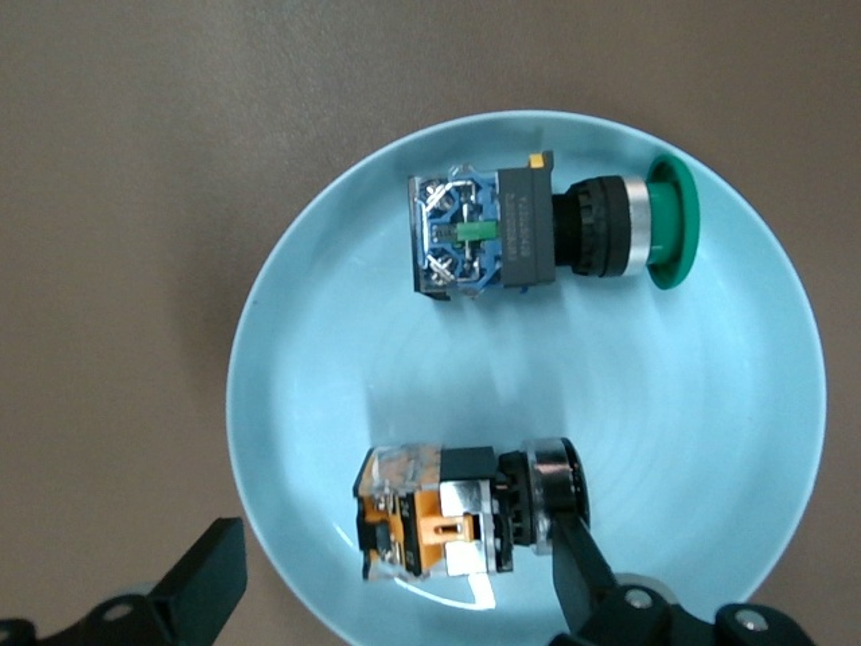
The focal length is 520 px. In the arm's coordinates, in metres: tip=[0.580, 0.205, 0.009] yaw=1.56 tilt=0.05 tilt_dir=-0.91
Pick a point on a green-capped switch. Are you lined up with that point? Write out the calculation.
Green-capped switch: at (538, 237)
Going straight down, the gripper lands at: (402, 526)
Error right in the picture ≈ 0.041 m
Error up in the picture ≈ 0.088 m
Picture right, in the arm's axes = (cos(yaw), sin(yaw)) = (cos(1.56), sin(1.56)) = (0.011, 1.000)
Picture up, in the arm's axes = (-sin(yaw), cos(yaw)) = (-1.000, 0.011)
Move = error right × picture right + error up × picture up = 0.041 × (0.011, 1.000) + 0.088 × (-1.000, 0.011) = (-0.088, 0.042) m
New position = tip + move = (0.580, 0.205) + (-0.088, 0.042) = (0.492, 0.247) m
Distance to move = √((-0.088)² + 0.042²) = 0.098 m
Lined up (within 0.02 m)? 0.098 ≥ 0.02, so no
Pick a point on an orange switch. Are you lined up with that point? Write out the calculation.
Orange switch: at (458, 520)
Going straight down, the gripper lands at: (402, 526)
Error right in the picture ≈ 0.018 m
Error up in the picture ≈ 0.011 m
Picture right, in the arm's axes = (cos(yaw), sin(yaw)) = (cos(1.56), sin(1.56)) = (0.011, 1.000)
Picture up, in the arm's axes = (-sin(yaw), cos(yaw)) = (-1.000, 0.011)
Move = error right × picture right + error up × picture up = 0.018 × (0.011, 1.000) + 0.011 × (-1.000, 0.011) = (-0.011, 0.018) m
New position = tip + move = (0.580, 0.205) + (-0.011, 0.018) = (0.569, 0.223) m
Distance to move = √((-0.011)² + 0.018²) = 0.021 m
Lined up (within 0.02 m)? 0.021 ≥ 0.02, so no
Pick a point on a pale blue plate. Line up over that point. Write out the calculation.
Pale blue plate: at (310, 338)
Going straight down, the gripper lands at: (402, 526)
Error right in the picture ≈ -0.032 m
Error up in the picture ≈ 0.059 m
Picture right, in the arm's axes = (cos(yaw), sin(yaw)) = (cos(1.56), sin(1.56)) = (0.011, 1.000)
Picture up, in the arm's axes = (-sin(yaw), cos(yaw)) = (-1.000, 0.011)
Move = error right × picture right + error up × picture up = -0.032 × (0.011, 1.000) + 0.059 × (-1.000, 0.011) = (-0.059, -0.031) m
New position = tip + move = (0.580, 0.205) + (-0.059, -0.031) = (0.521, 0.174) m
Distance to move = √((-0.059)² + (-0.031)²) = 0.067 m
Lined up before the move (within 0.02 m)? 0.067 ≥ 0.02, so no
